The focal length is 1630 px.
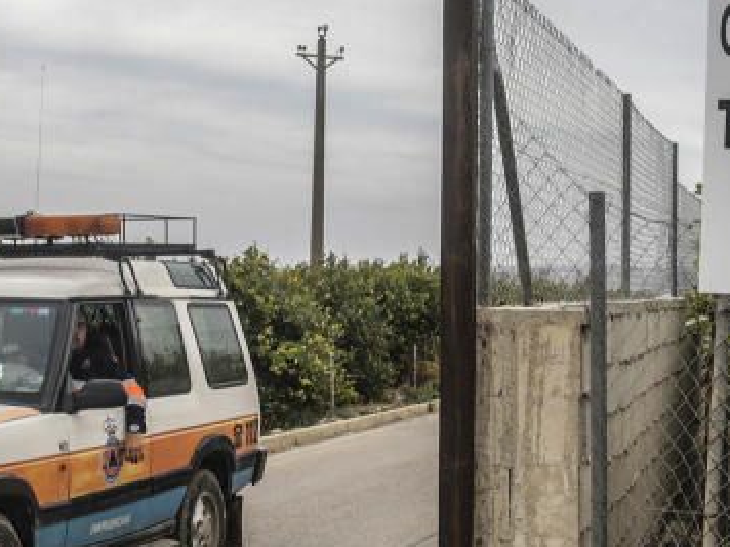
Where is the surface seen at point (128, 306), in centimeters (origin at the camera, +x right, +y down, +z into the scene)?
(-142, 20, 976)

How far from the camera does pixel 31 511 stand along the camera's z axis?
846 centimetres

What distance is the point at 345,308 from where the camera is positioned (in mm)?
26625

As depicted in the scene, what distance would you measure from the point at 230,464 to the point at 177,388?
0.98m

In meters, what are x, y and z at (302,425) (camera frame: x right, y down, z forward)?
(-0.87, 2.12, 22.63)

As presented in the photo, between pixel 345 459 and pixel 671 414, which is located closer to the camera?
pixel 671 414

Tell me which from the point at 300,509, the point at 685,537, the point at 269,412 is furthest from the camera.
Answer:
the point at 269,412

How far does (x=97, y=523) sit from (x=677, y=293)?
4097 millimetres

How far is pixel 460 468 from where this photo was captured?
17.2 ft

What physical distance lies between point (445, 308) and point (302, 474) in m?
12.0

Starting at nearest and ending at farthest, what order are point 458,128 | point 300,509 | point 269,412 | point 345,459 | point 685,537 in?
point 458,128 → point 685,537 → point 300,509 → point 345,459 → point 269,412

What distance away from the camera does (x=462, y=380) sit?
522 cm

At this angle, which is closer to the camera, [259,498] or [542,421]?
[542,421]

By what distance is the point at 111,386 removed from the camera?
896 centimetres

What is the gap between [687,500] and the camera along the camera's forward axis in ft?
31.0

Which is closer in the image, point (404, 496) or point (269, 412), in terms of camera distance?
point (404, 496)

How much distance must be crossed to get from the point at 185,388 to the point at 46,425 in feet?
6.22

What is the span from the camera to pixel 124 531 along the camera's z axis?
943 centimetres

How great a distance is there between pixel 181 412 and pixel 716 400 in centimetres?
512

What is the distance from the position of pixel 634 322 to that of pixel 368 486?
8882mm

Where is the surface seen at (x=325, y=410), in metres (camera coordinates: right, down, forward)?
(-0.59, 2.02, 23.83)

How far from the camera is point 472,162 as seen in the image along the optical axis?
523cm

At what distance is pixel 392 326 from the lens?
29.3 metres
